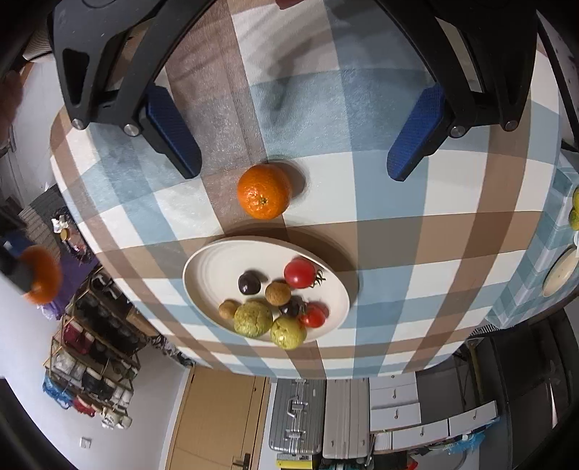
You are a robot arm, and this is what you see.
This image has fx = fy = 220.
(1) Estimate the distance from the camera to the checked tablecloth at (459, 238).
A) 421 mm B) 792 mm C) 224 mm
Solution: C) 224 mm
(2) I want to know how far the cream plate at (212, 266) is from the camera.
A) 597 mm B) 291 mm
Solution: B) 291 mm
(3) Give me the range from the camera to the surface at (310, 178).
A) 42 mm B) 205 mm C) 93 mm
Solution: B) 205 mm
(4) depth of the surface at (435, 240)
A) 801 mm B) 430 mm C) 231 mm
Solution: C) 231 mm
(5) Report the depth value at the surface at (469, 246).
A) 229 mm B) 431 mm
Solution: A) 229 mm
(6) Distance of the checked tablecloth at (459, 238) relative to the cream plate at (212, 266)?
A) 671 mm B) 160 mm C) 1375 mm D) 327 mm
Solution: D) 327 mm
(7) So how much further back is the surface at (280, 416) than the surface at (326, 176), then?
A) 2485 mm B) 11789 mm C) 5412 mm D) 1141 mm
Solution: D) 1141 mm
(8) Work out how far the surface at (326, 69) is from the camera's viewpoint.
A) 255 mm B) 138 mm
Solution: B) 138 mm
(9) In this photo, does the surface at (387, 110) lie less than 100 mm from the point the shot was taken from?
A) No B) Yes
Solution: A) No
